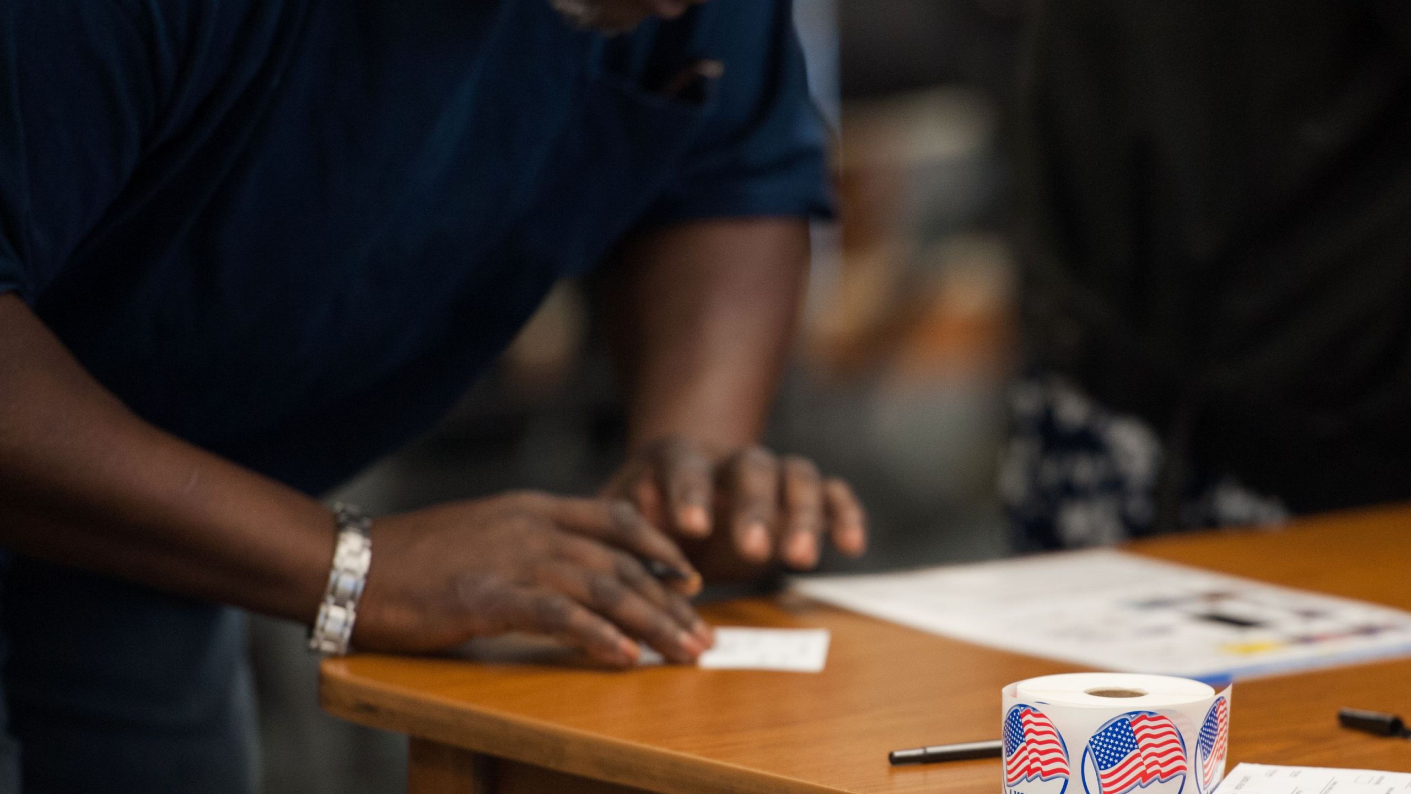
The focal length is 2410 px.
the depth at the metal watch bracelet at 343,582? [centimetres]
Maybe 125 centimetres.
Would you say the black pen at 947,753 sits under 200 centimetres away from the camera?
Yep.
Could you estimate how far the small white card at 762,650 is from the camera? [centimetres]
129 centimetres.
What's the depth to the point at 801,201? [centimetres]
About 160 centimetres from the camera.
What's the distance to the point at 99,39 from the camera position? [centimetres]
117 centimetres from the camera.
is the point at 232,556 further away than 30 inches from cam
Yep.
